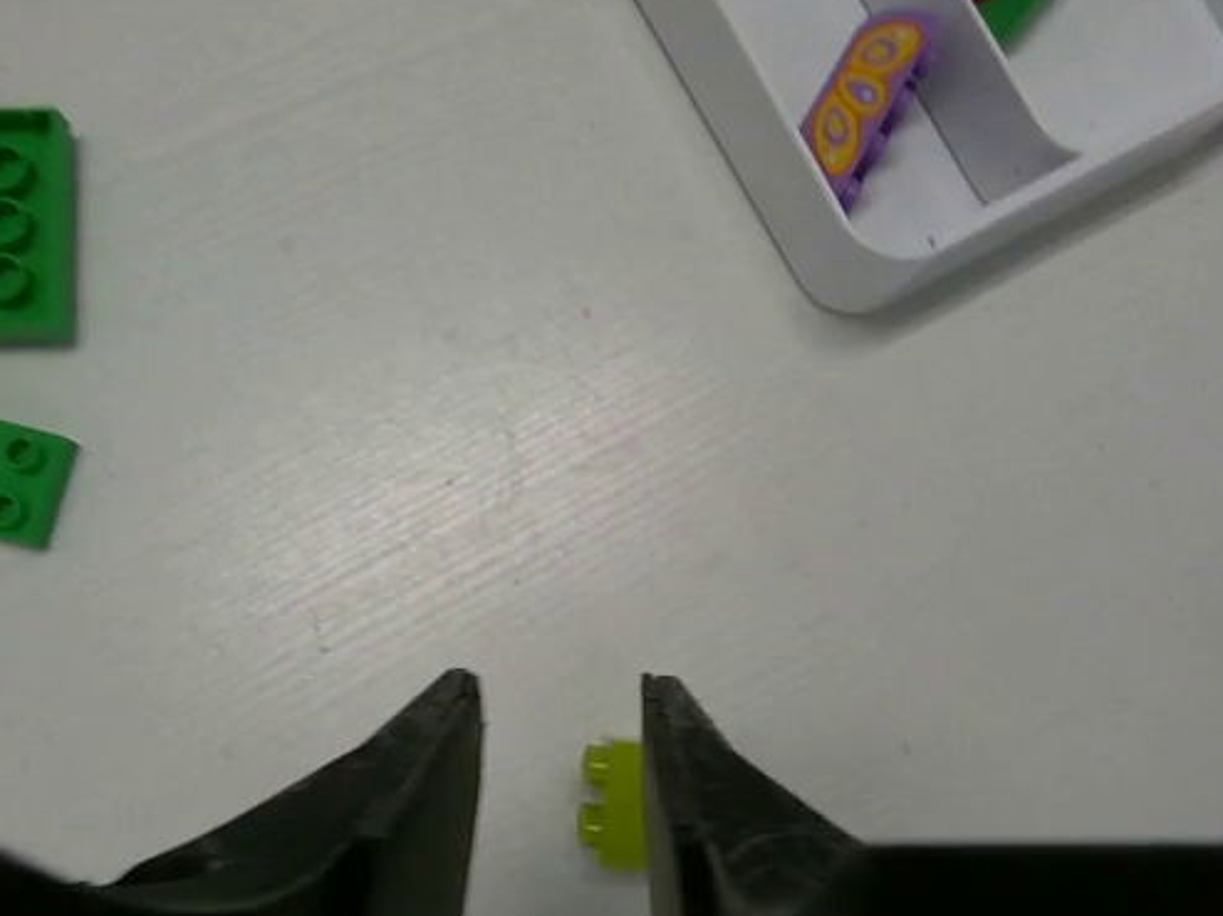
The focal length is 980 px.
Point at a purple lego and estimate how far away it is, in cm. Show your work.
Location: (852, 117)
Endpoints: (831, 80), (898, 118)
Size in the image = √((898 − 831)² + (118 − 80)²) = 77 px
Physical size ≈ 2.2 cm
Depth = focal length × physical size ÷ size in the image = 980 × 2.2 ÷ 77 = 28.0 cm
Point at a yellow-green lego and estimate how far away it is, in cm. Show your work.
Location: (610, 825)
Endpoints: (612, 741), (612, 867)
Size in the image = 867 − 741 = 126 px
Physical size ≈ 3.2 cm
Depth = focal length × physical size ÷ size in the image = 980 × 3.2 ÷ 126 = 24.9 cm
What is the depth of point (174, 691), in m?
0.269
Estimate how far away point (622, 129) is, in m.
0.295
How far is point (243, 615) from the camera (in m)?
0.273
